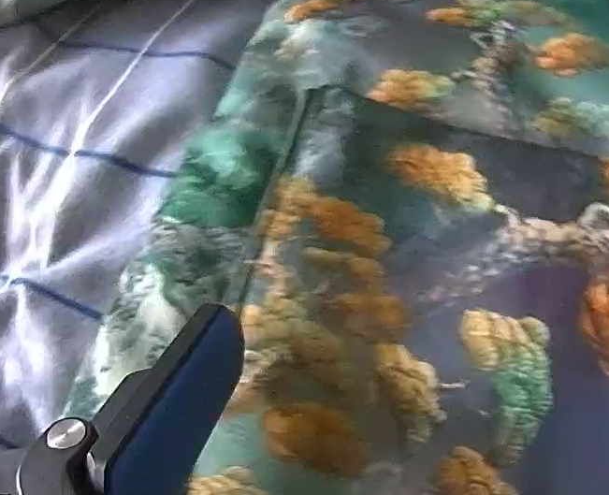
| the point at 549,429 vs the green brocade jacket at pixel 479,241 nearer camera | The point at 549,429. |
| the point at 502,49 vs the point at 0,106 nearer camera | The point at 502,49. |
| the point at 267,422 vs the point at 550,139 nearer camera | The point at 267,422. |
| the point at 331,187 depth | 15.4 cm. |
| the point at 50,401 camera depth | 15.8 cm. |
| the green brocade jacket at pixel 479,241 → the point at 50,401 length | 13.2 cm. |
